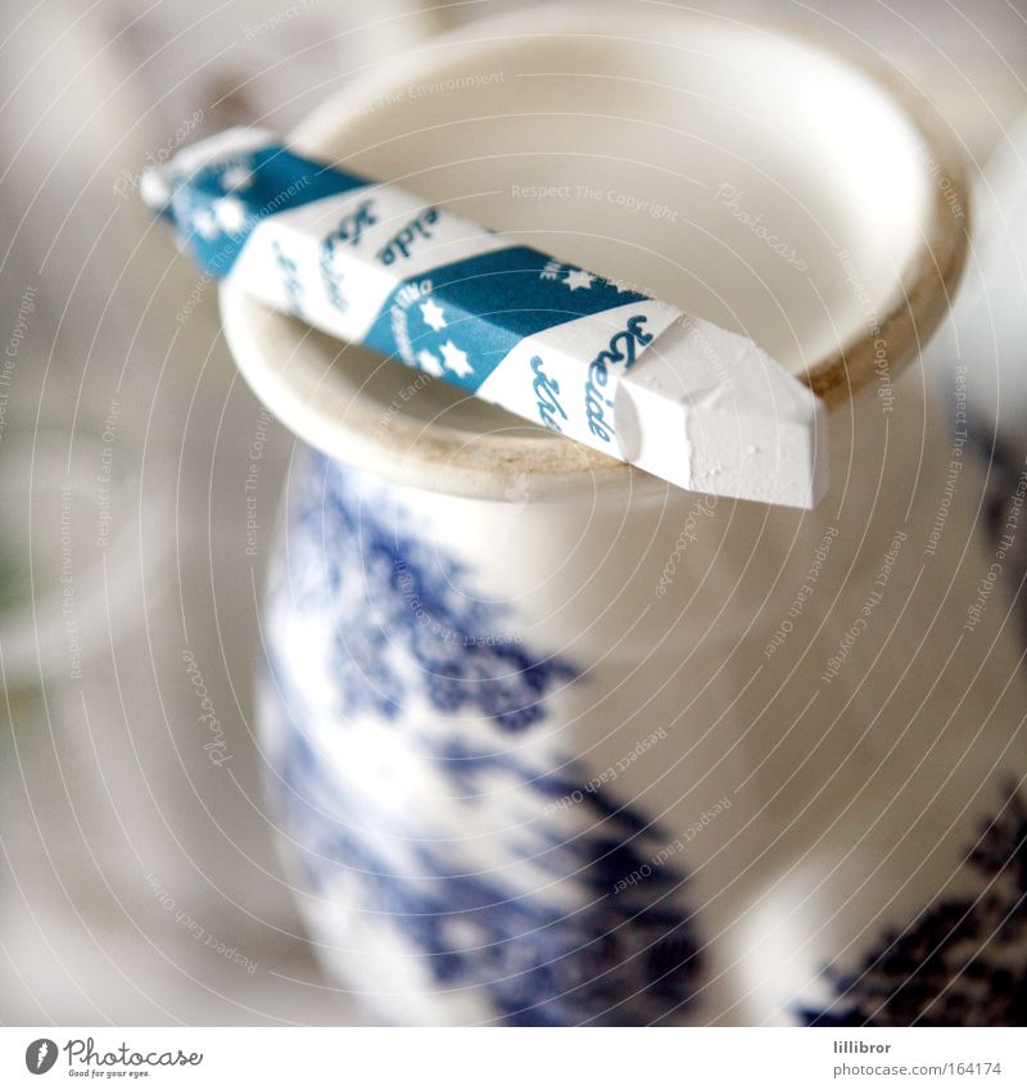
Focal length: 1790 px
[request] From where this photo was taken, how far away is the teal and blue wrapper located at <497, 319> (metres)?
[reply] 0.16
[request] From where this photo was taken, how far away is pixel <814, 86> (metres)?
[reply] 0.18
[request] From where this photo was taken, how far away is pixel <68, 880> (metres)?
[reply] 0.22
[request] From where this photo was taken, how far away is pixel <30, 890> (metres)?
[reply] 0.21
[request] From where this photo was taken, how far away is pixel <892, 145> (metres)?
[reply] 0.17
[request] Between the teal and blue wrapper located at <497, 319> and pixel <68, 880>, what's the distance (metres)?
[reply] 0.10
